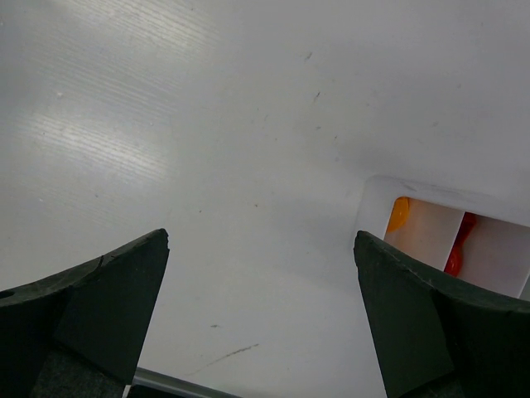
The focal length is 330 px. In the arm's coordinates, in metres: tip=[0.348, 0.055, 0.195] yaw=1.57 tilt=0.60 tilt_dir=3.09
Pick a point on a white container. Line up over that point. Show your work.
White container: at (377, 195)
Spot straight below the gripper: (263, 165)
Error right in the picture ≈ 0.105 m
Error up in the picture ≈ -0.022 m
Picture right, in the arm's axes = (cos(yaw), sin(yaw)) = (cos(1.57), sin(1.57)) = (0.001, 1.000)
Picture up, in the arm's axes = (-sin(yaw), cos(yaw)) = (-1.000, 0.001)
Move = error right * picture right + error up * picture up = 0.105 * (0.001, 1.000) + (-0.022) * (-1.000, 0.001) = (0.022, 0.105) m
Target = tip + move = (0.348, 0.055) + (0.022, 0.105) = (0.370, 0.160) m
Length of the move = sqrt(0.022^2 + 0.105^2) = 0.107 m
Lined up before the move (within 0.02 m)? 0.107 >= 0.02, so no
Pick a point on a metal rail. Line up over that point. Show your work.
Metal rail: at (178, 383)
Spot straight below the gripper: (263, 165)
Error right in the picture ≈ -0.109 m
Error up in the picture ≈ -0.272 m
Picture right, in the arm's axes = (cos(yaw), sin(yaw)) = (cos(1.57), sin(1.57)) = (0.001, 1.000)
Picture up, in the arm's axes = (-sin(yaw), cos(yaw)) = (-1.000, 0.001)
Move = error right * picture right + error up * picture up = -0.109 * (0.001, 1.000) + (-0.272) * (-1.000, 0.001) = (0.272, -0.109) m
Target = tip + move = (0.348, 0.055) + (0.272, -0.109) = (0.620, -0.054) m
Length of the move = sqrt(0.272^2 + (-0.109)^2) = 0.293 m
Lined up before the move (within 0.02 m)? 0.293 >= 0.02, so no
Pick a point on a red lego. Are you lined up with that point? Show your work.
Red lego: at (455, 261)
Spot straight below the gripper: (263, 165)
Error right in the picture ≈ 0.179 m
Error up in the picture ≈ -0.082 m
Picture right, in the arm's axes = (cos(yaw), sin(yaw)) = (cos(1.57), sin(1.57)) = (0.001, 1.000)
Picture up, in the arm's axes = (-sin(yaw), cos(yaw)) = (-1.000, 0.001)
Move = error right * picture right + error up * picture up = 0.179 * (0.001, 1.000) + (-0.082) * (-1.000, 0.001) = (0.082, 0.179) m
Target = tip + move = (0.348, 0.055) + (0.082, 0.179) = (0.430, 0.234) m
Length of the move = sqrt(0.082^2 + 0.179^2) = 0.197 m
Lined up (within 0.02 m)? 0.197 >= 0.02, so no
